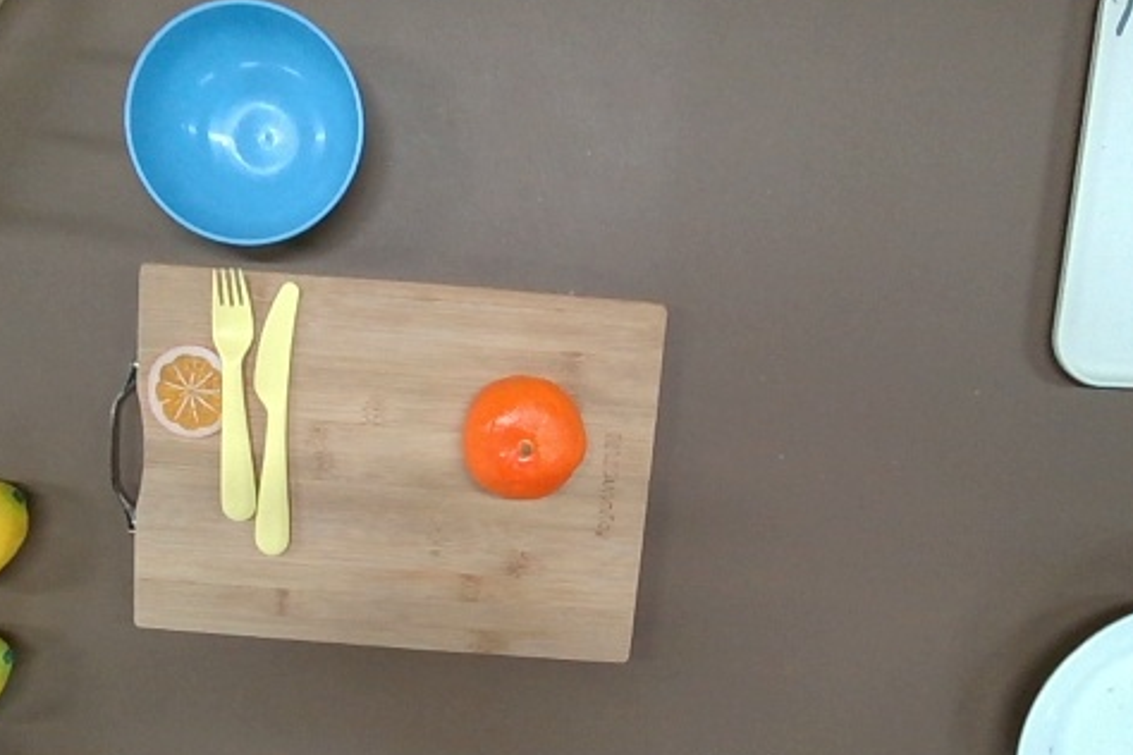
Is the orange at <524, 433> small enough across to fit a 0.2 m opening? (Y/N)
Y
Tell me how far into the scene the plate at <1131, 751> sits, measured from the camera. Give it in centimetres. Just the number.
63.8
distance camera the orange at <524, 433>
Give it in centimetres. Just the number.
53.5
